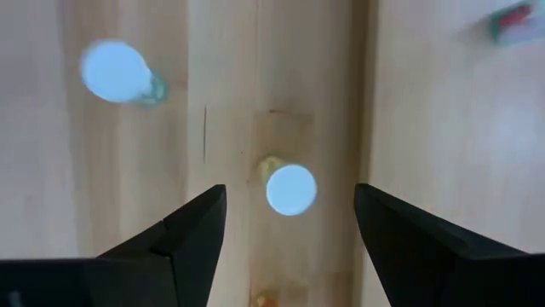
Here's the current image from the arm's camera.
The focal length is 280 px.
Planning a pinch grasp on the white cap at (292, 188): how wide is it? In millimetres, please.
Approximately 24 millimetres.

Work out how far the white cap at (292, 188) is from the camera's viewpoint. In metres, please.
Around 0.129 metres.

